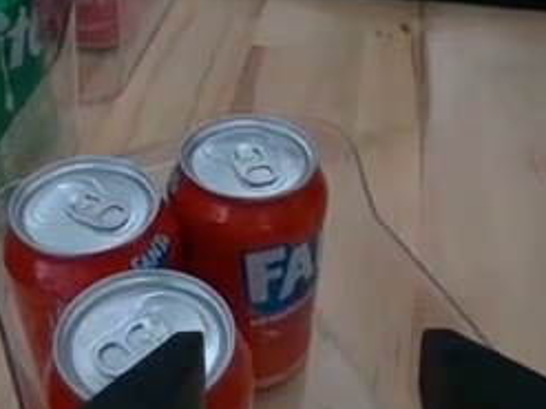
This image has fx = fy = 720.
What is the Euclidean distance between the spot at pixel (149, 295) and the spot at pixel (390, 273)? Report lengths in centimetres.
21.8 centimetres
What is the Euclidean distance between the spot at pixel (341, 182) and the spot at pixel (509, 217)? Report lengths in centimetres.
10.8 centimetres
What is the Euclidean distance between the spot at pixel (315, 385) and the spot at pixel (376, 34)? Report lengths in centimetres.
37.4 centimetres
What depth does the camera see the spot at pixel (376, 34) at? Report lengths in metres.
0.635 metres
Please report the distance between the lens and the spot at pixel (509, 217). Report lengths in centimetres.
45.8 centimetres
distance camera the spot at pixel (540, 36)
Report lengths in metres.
0.645 metres
